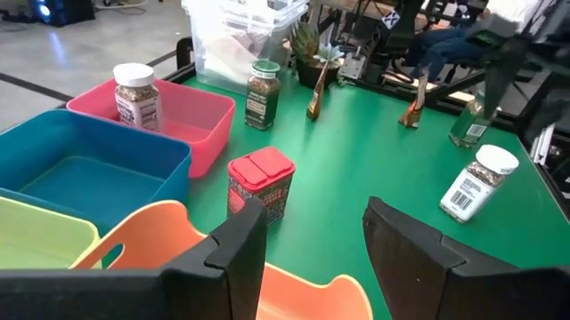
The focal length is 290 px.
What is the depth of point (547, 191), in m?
0.519
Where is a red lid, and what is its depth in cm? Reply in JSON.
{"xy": [259, 181], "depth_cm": 29.8}
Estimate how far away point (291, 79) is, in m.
0.721
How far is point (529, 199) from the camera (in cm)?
48.9
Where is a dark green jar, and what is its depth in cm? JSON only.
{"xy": [263, 93], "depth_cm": 47.6}
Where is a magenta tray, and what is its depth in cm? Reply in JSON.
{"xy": [186, 120], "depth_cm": 50.0}
